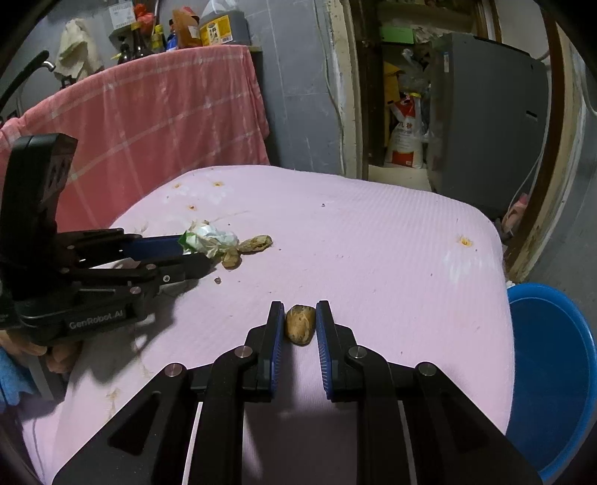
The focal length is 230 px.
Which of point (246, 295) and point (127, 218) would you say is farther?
point (127, 218)

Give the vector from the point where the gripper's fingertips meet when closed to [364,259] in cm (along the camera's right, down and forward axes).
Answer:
(4.5, -2.9, 2.1)

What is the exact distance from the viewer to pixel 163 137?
331 millimetres

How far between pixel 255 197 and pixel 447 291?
7.96 inches

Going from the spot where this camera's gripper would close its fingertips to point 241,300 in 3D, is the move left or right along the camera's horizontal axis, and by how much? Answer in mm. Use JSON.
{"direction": "left", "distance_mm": 36}

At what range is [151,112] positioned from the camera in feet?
0.936

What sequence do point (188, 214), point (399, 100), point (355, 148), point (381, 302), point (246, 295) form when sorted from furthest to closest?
1. point (399, 100)
2. point (355, 148)
3. point (188, 214)
4. point (246, 295)
5. point (381, 302)

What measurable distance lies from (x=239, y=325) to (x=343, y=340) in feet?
0.212

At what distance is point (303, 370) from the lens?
0.099 meters

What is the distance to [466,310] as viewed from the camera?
104 millimetres

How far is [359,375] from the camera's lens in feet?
0.231

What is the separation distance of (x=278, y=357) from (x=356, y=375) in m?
0.032

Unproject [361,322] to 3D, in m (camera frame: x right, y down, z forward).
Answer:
(0.035, 0.039, 0.115)

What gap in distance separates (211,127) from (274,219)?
35.7 cm

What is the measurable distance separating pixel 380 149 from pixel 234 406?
1.535 m

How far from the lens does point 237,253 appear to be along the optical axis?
17.2cm

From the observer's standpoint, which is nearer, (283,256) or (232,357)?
(232,357)

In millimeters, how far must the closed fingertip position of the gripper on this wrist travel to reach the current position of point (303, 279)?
24

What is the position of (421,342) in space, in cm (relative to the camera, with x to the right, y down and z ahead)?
(6.4, 4.8, 9.8)

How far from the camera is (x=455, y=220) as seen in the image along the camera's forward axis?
166 mm

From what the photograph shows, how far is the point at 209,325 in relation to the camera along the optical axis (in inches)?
4.96

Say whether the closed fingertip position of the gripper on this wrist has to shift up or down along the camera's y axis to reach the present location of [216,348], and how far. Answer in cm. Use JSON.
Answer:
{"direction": "down", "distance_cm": 1.9}

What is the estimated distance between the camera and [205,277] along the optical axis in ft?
0.526

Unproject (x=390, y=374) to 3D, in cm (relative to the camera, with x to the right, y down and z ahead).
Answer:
(3.2, 4.3, 6.5)

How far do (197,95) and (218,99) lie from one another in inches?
2.32

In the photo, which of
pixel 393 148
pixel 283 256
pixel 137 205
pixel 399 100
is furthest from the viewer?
pixel 393 148

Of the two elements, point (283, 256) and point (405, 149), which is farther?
point (405, 149)
